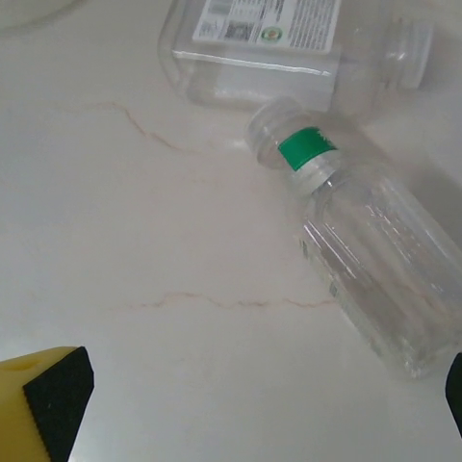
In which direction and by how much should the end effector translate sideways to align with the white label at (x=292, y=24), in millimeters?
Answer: Right 14 millimetres.
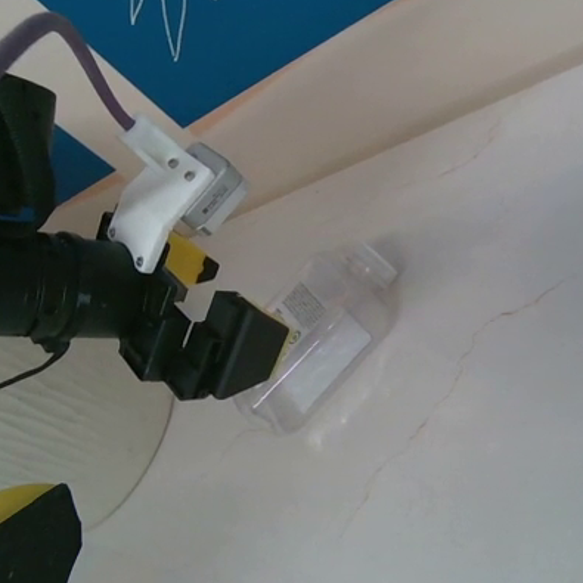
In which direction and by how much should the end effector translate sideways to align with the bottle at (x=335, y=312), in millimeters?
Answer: Left 18 millimetres.
